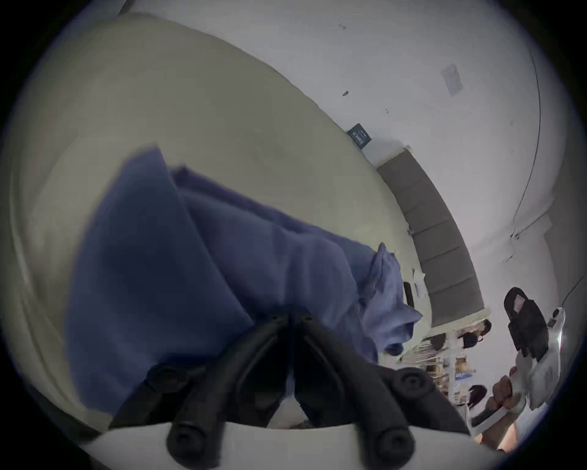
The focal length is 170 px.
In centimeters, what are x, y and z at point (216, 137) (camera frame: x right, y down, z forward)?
(-8.1, -10.3, 15.1)

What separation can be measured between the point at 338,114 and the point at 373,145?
369mm

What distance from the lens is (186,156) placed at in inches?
4.66

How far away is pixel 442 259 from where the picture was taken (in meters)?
0.638

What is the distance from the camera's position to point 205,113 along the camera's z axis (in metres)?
0.151

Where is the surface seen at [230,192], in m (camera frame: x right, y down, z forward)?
(-0.054, -0.037, 0.139)

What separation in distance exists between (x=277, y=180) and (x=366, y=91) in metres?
1.092

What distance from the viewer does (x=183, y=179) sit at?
11.1 cm

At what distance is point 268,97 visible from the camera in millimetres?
305

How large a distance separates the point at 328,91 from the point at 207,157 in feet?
3.462

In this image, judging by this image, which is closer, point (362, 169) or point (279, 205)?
point (279, 205)

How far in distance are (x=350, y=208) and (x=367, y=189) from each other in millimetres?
273

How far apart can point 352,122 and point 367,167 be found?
0.412 meters

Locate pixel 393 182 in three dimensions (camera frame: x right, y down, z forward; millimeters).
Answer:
(663, -356, 1005)

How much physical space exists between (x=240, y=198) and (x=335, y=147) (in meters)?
0.467

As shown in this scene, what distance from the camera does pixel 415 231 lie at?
0.794 meters

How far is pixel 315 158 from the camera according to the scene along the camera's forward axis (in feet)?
1.050

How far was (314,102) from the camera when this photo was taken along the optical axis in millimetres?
794

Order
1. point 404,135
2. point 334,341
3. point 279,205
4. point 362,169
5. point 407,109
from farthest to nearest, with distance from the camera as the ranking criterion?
point 404,135
point 407,109
point 362,169
point 279,205
point 334,341

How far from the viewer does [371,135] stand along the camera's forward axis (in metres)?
1.024

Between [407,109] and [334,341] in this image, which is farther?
[407,109]

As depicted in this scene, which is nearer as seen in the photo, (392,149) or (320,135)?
(320,135)

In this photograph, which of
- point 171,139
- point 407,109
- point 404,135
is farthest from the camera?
point 404,135
